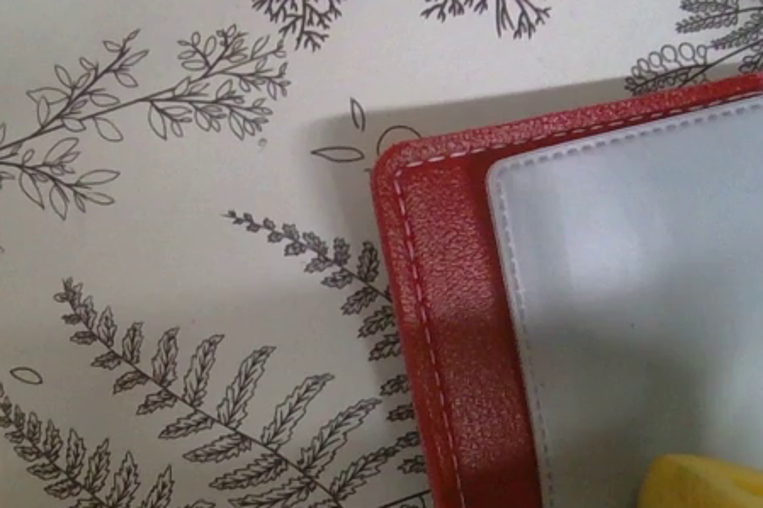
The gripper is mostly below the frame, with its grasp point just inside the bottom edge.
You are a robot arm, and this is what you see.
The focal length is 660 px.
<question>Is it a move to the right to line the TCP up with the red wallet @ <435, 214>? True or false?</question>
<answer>true</answer>
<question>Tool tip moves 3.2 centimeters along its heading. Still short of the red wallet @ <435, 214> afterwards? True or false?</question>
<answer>false</answer>
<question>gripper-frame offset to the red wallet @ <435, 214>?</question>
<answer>1.7 centimeters right, 3.5 centimeters up, 1.8 centimeters forward</answer>
